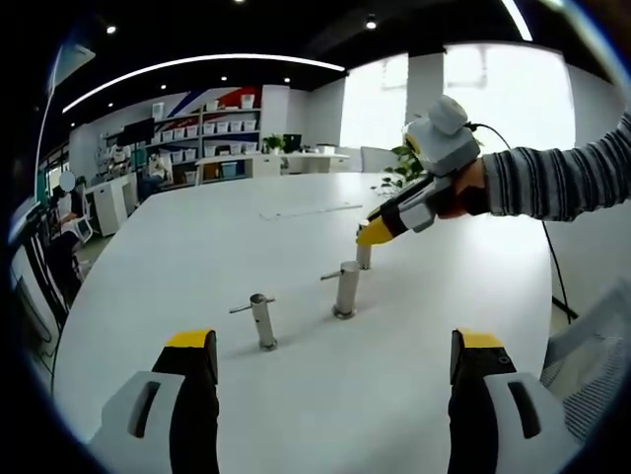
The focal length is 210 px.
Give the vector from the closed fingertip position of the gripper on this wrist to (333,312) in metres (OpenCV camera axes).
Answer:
(0.002, 0.022, 0.113)

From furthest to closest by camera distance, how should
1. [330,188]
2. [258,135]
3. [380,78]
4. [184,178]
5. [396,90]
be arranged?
[258,135] → [184,178] → [380,78] → [396,90] → [330,188]

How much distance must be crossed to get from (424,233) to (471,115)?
2.521 meters

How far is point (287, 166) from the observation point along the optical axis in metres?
4.216

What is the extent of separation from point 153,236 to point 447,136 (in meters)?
0.562

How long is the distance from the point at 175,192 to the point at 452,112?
99.9 centimetres

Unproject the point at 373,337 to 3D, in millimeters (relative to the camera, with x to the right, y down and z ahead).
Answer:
(47, 99, 199)

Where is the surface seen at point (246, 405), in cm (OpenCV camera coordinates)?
(-6.5, 13.1, 12.0)

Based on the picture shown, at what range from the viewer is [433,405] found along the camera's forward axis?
0.122m

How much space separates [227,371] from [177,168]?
5.440 metres

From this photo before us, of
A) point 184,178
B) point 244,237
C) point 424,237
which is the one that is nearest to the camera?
point 244,237

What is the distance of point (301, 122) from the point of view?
5.146 metres

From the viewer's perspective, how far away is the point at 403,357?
174 mm

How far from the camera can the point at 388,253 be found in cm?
36.5

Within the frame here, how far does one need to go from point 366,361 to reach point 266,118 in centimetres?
565.0

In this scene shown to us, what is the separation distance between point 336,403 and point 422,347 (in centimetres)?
10.8

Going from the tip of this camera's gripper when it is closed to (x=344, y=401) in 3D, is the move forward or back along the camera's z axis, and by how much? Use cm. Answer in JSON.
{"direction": "forward", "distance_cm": 1.8}

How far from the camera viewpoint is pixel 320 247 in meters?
0.368

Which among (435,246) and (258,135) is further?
(258,135)

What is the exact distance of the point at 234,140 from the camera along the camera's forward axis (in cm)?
424.6

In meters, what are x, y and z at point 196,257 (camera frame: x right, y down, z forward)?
(-0.224, 0.026, 0.305)

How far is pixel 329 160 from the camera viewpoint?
329.5 centimetres

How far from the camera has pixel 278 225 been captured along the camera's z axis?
44.5cm

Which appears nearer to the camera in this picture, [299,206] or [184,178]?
[299,206]

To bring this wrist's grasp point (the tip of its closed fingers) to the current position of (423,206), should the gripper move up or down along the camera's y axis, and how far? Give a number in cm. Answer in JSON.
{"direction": "up", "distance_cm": 9.4}

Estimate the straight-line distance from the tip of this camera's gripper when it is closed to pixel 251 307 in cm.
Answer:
7.4

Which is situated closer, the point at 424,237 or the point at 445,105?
the point at 445,105
